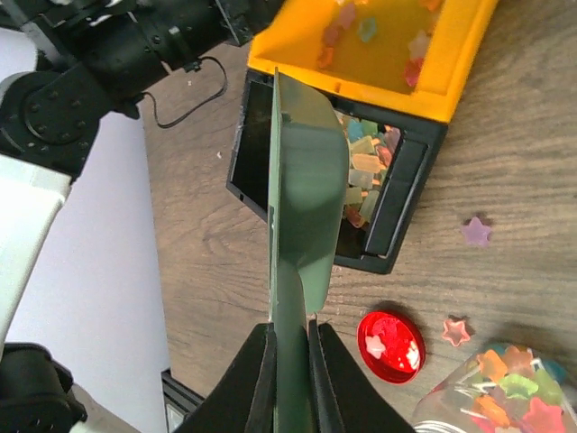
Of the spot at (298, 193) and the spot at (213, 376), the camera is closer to the spot at (298, 193).
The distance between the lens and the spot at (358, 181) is 0.292 m.
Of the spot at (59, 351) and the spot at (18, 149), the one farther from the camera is the spot at (59, 351).
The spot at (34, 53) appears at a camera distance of 0.662 m.
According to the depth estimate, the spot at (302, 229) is 0.117 m from the camera.
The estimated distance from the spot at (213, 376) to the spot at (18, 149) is 0.482 m.
